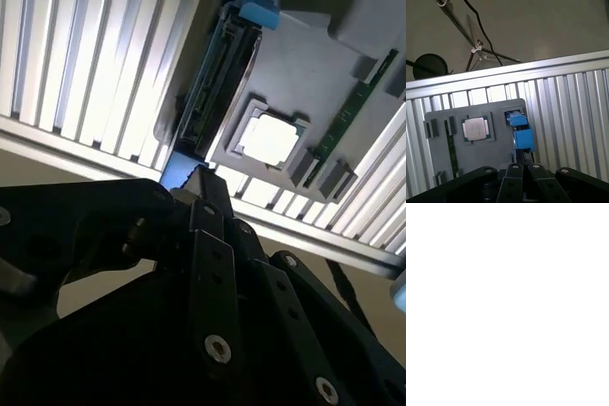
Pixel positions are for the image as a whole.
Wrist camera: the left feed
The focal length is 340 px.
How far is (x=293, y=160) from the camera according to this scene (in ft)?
1.100

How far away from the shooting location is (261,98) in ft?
0.996

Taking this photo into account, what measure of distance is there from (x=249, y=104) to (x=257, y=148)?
0.140ft

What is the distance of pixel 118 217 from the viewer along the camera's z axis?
0.098 metres

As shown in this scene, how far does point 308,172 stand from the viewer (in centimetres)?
32.2

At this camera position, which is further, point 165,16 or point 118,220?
point 165,16

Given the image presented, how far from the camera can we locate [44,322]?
0.224ft

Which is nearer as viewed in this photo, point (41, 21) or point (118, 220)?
point (118, 220)

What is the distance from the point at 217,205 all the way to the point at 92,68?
8.87 inches

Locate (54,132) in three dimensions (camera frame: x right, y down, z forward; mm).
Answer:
(-150, -70, 330)

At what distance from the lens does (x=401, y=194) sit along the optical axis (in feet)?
1.208

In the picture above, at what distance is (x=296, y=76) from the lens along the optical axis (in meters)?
0.294

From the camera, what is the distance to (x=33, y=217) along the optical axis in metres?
0.078

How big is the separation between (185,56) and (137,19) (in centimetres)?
4.8

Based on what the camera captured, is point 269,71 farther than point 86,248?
Yes

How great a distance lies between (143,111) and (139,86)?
23mm

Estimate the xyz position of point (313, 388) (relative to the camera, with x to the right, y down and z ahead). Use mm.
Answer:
(21, 36, 65)
